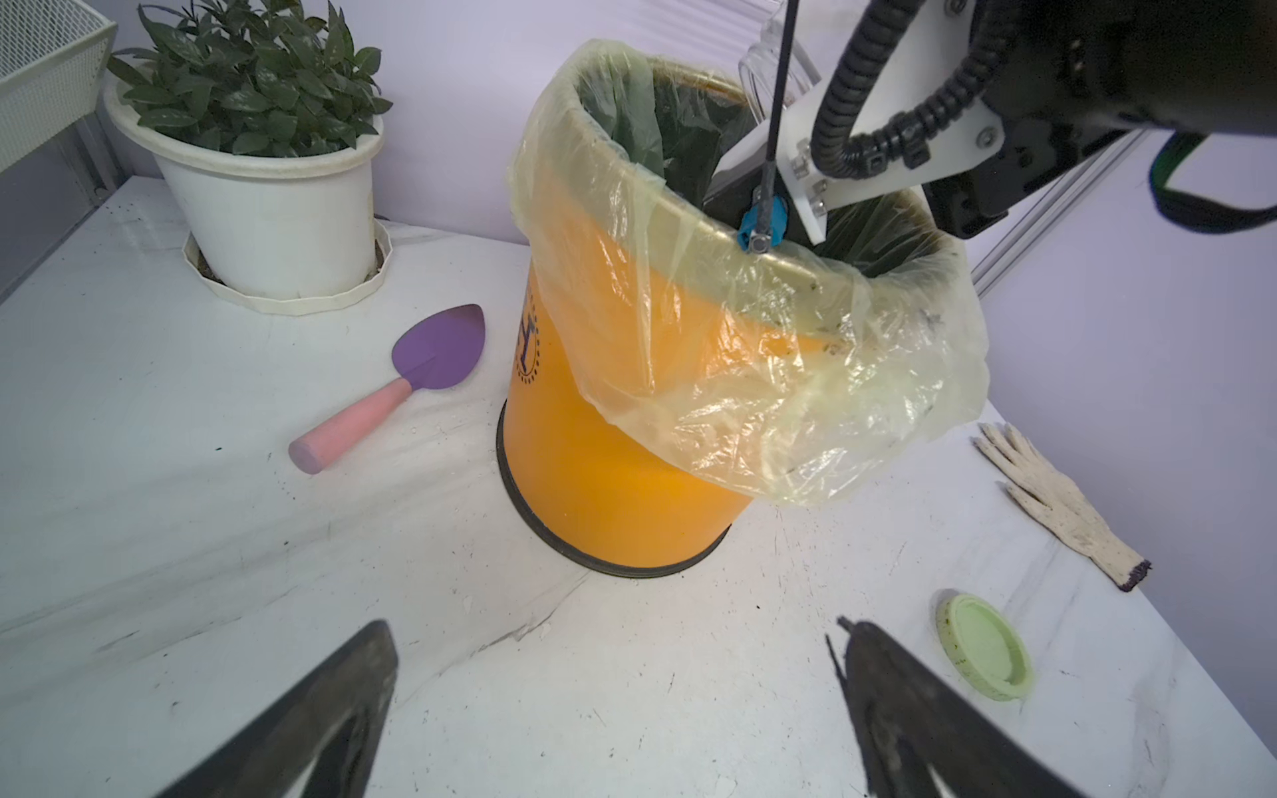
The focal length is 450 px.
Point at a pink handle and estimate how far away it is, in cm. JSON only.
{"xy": [312, 453], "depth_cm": 30.0}
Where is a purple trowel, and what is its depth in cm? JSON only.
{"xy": [436, 350], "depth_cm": 41.8}
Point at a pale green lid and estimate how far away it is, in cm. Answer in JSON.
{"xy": [982, 644], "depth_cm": 40.2}
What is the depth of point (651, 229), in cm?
16.8
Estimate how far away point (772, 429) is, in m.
0.180
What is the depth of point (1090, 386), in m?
0.624
